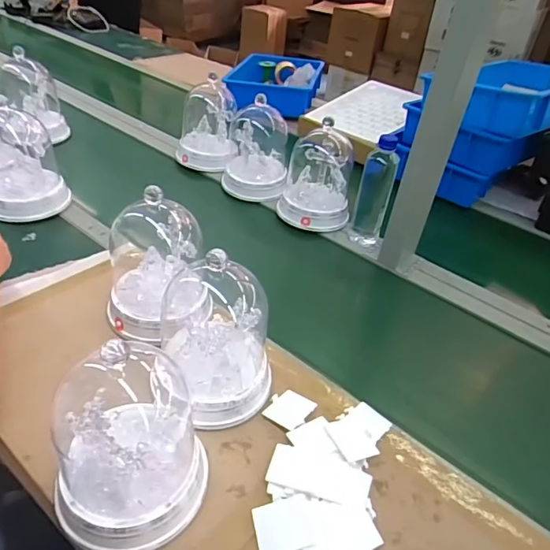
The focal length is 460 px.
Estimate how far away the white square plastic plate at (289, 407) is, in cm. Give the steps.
Edges: (271, 398), (305, 419)
Real size ≈ 5.1 cm
Size in the image = √((305 − 271)² + (419 − 398)²) = 40 px
Distance from the camera = focal length × real size / size in the image = 460 × 5.1 / 40 = 58.6 cm
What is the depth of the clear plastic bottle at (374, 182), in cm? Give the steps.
Edges: (390, 133), (360, 244)
Real size ≈ 21.6 cm
Size in the image = √((390 − 360)² + (244 − 133)²) = 115 px
Distance from the camera = focal length × real size / size in the image = 460 × 21.6 / 115 = 86.4 cm
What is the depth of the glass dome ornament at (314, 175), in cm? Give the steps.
Edges: (331, 117), (297, 228)
Real size ≈ 23.7 cm
Size in the image = √((331 − 297)² + (228 − 117)²) = 116 px
Distance from the camera = focal length × real size / size in the image = 460 × 23.7 / 116 = 94.0 cm
